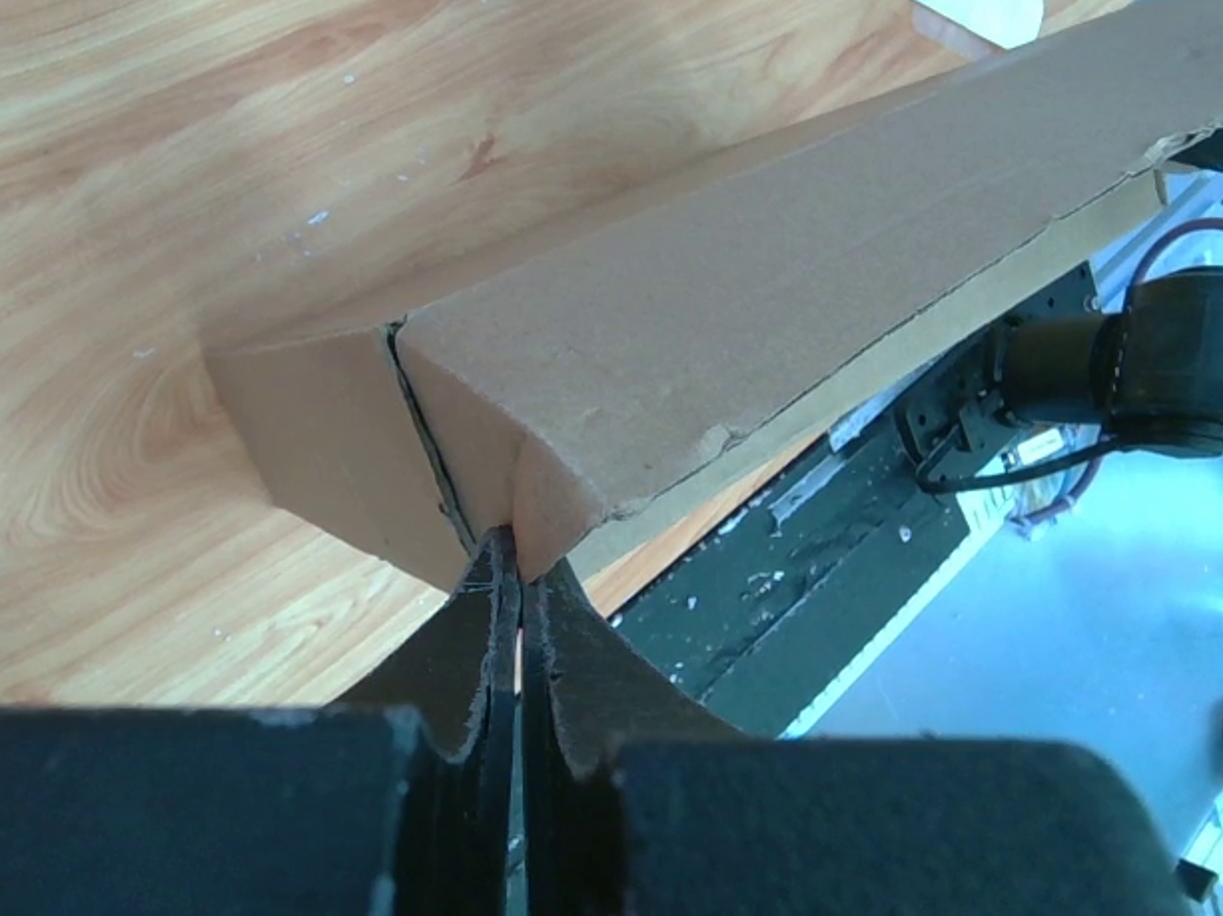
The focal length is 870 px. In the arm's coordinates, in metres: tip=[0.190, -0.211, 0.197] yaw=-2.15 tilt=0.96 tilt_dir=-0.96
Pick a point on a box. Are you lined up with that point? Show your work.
Box: pixel (563, 382)
Where the gripper would land if it went straight down: (417, 517)
Gap right in the image: about -0.001 m
Gap up in the image: about 0.028 m
Image right, in the arm's axes = (cos(yaw), sin(yaw)) = (cos(-2.15), sin(-2.15)) = (-0.547, -0.837)
Image up, in the arm's axes = (-sin(yaw), cos(yaw)) = (0.837, -0.547)
Move = gap right * image right + gap up * image up = -0.001 * (-0.547, -0.837) + 0.028 * (0.837, -0.547) = (0.024, -0.014) m
New position = tip + move = (0.190, -0.211) + (0.024, -0.014) = (0.214, -0.225) m
Length of the move = sqrt(0.024^2 + (-0.014)^2) = 0.028 m
Lined up (within 0.02 m)? 0.028 >= 0.02, so no
